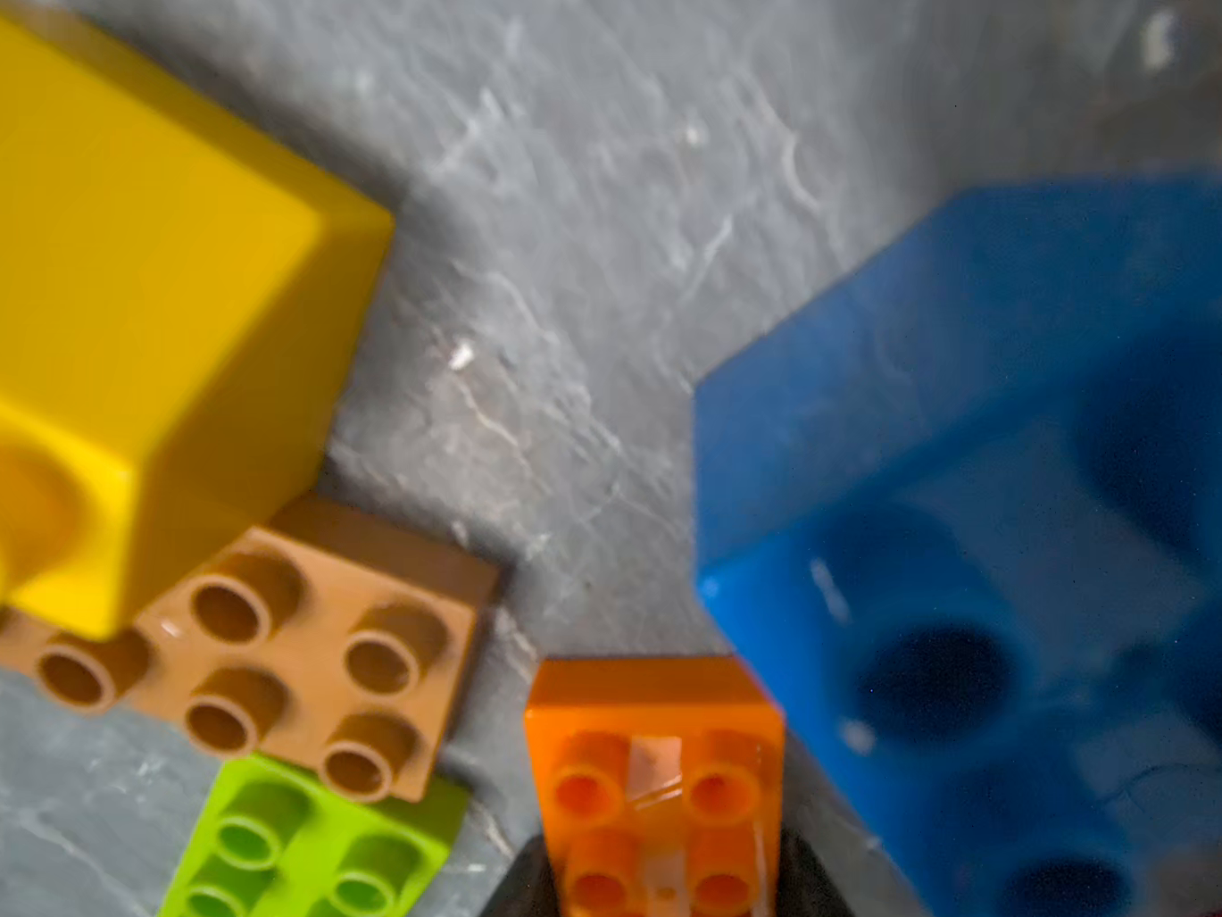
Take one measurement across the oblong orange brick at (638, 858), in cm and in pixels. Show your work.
True size ≈ 3.1 cm
Endpoints: (550, 860), (778, 855)
Size in pixels = √((778 − 550)² + (860 − 855)²) = 228 px
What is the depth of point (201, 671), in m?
0.07
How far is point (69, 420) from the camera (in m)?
0.04
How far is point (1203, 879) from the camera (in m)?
0.09
